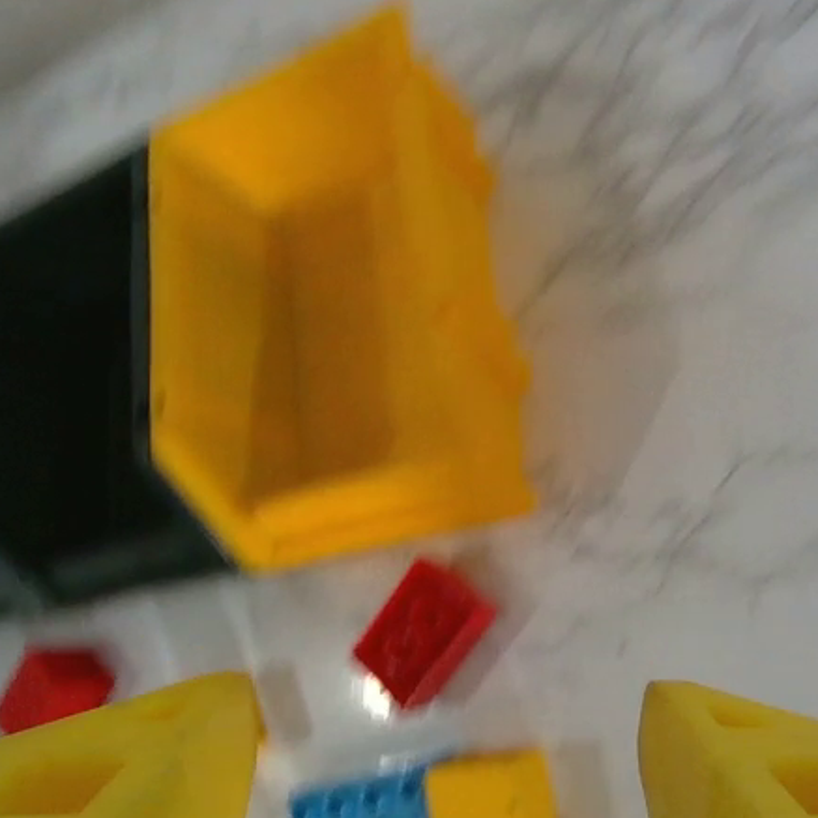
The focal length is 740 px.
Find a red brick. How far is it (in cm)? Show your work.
Location: (427, 628)
Opposite edges: (383, 685), (463, 579)
Apparent span = √((463 − 383)² + (685 − 579)²) = 133 px
Actual span ≈ 4.9 cm
Distance = focal length × actual span / apparent span = 740 × 4.9 / 133 = 27.3 cm
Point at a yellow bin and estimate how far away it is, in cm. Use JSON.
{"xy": [315, 350], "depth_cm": 33.4}
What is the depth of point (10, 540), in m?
0.320
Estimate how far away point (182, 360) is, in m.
0.274
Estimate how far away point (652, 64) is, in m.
0.294
